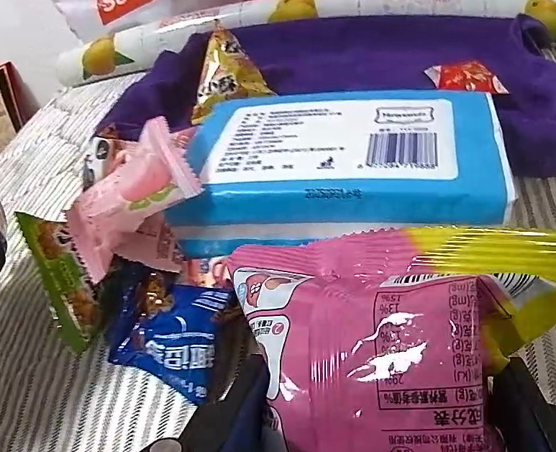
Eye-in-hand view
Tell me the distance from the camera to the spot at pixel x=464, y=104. 20 centimetres
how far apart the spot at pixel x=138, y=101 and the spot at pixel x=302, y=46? 17 centimetres
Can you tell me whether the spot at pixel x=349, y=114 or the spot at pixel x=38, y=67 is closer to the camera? the spot at pixel x=349, y=114
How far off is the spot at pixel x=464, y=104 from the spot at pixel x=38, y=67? 82 centimetres
